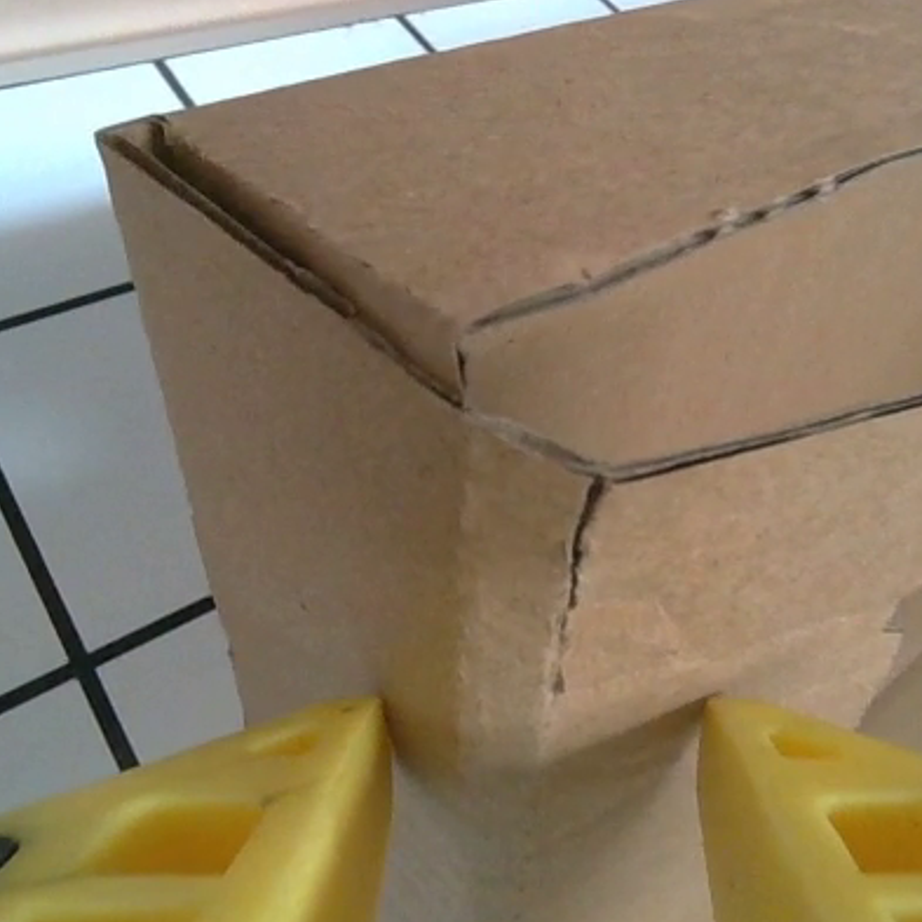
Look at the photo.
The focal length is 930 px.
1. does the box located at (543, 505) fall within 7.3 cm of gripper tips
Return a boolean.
True
